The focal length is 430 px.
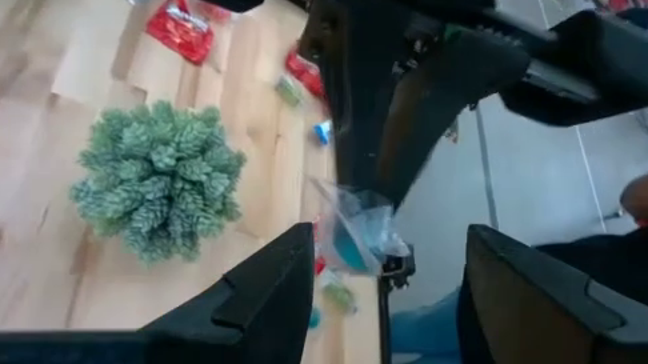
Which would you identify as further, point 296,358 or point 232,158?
point 232,158

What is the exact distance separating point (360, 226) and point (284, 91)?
0.537 metres

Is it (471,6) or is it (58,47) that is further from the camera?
(58,47)

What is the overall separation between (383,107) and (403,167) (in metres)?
0.021

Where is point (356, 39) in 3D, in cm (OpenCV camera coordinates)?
(1.0, -4.5, 13.5)

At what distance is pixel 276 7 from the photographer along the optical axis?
2.318ft

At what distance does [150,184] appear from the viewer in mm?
355

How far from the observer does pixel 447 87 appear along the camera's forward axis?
140 millimetres

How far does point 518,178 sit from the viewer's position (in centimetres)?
289.2

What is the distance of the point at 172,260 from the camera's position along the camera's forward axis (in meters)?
0.469

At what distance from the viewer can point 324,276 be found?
576 mm

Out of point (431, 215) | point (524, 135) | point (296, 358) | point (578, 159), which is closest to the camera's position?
point (296, 358)

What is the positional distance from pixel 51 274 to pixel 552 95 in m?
0.424

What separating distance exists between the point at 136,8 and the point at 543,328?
1.963 feet

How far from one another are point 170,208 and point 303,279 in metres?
0.308

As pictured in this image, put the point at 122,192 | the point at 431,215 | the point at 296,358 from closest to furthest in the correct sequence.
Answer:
the point at 296,358, the point at 122,192, the point at 431,215

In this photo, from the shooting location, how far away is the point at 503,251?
0.087m

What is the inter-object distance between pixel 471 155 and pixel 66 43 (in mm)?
2450

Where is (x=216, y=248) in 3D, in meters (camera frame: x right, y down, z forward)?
(-0.121, 0.075, 0.502)

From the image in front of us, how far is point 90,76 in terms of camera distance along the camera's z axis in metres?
0.482

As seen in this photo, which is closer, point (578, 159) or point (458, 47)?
point (458, 47)

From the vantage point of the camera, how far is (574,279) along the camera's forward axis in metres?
0.073

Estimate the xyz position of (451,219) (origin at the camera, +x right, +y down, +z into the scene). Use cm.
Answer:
(67.7, 19.8, 226.0)
